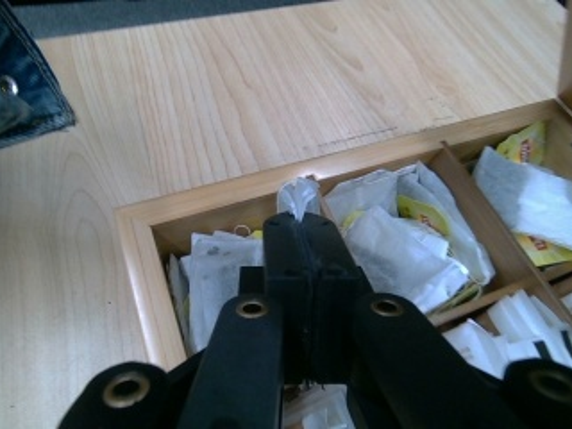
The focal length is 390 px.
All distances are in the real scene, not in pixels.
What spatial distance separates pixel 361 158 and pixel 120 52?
0.720 feet

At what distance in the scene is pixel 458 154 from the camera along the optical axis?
0.629 feet

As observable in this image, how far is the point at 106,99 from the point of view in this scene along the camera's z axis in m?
0.264

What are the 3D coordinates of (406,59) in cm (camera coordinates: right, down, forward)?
(10.0, -12.9, 32.9)

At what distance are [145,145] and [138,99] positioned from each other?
0.042 m

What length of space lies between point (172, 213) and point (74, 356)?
0.326ft

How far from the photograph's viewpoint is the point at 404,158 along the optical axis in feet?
0.582

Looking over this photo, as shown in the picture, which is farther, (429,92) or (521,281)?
(429,92)

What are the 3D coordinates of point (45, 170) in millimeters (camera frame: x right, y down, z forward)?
(-149, -27, 230)

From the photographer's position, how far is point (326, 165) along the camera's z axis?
0.168 m

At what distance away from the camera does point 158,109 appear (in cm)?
26.5

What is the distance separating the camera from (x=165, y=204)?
0.485ft

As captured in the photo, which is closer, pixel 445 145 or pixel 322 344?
pixel 322 344

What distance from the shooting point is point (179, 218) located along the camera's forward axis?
14.7 centimetres

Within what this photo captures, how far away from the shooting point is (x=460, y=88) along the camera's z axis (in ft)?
1.049

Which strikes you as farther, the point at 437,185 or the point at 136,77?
the point at 136,77

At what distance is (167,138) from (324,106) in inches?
4.58
